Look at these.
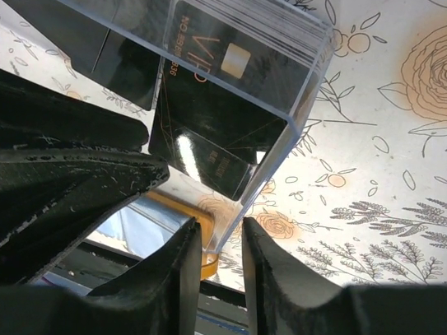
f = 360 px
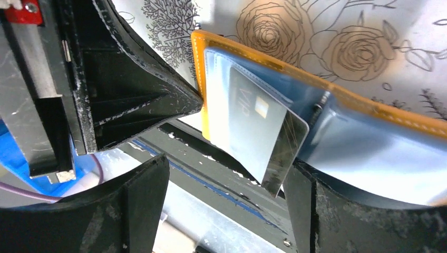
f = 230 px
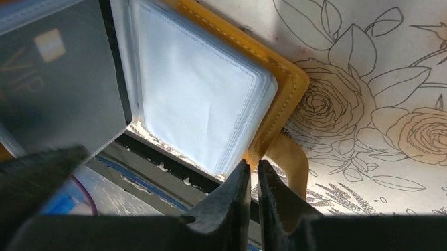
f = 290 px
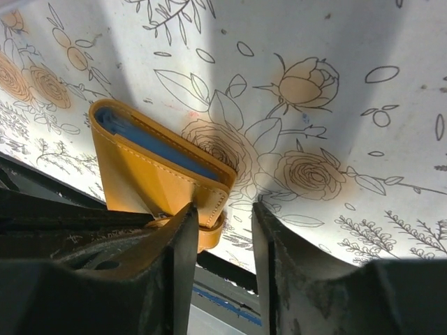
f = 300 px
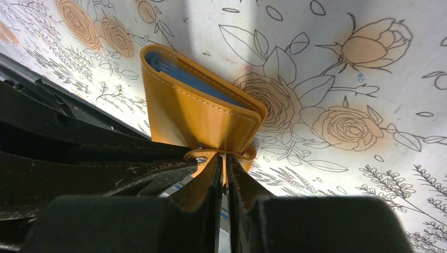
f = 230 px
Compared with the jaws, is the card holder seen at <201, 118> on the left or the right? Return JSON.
{"answer": "left"}
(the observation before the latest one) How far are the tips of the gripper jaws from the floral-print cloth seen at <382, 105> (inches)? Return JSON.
{"answer_in": 3.4}
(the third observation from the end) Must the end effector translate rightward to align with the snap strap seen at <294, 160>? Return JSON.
{"answer": true}
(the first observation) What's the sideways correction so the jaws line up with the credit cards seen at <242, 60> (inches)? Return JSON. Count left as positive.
{"left_in": -0.3}
